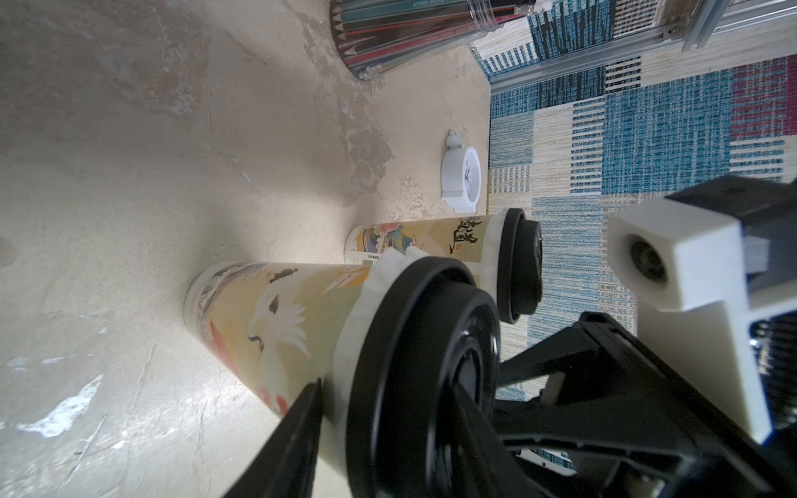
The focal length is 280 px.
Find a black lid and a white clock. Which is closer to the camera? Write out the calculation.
Black lid: at (519, 286), depth ≈ 21.3 cm
White clock: at (460, 172), depth ≈ 46.8 cm
Depths: 21.3 < 46.8
Answer: black lid
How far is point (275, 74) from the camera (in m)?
0.218
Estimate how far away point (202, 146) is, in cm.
18.0
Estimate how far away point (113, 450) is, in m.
0.153
